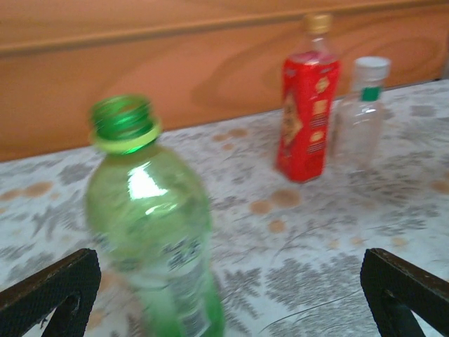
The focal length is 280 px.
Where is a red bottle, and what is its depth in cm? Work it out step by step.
Position in the image: (308, 119)
Opposite edges: (304, 181), (315, 15)
Apparent span = sqrt((315 - 304)^2 + (181 - 15)^2) = 166 px
True span ≈ 21.4 cm
Depth = focal length * true span / apparent span = 280 * 21.4 / 166 = 36.1 cm
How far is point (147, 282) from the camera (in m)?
0.144
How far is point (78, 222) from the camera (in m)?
0.370
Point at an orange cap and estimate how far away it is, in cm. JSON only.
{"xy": [317, 23], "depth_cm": 29.7}
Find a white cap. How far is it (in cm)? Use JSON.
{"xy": [371, 67], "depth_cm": 33.1}
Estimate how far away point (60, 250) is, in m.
0.332
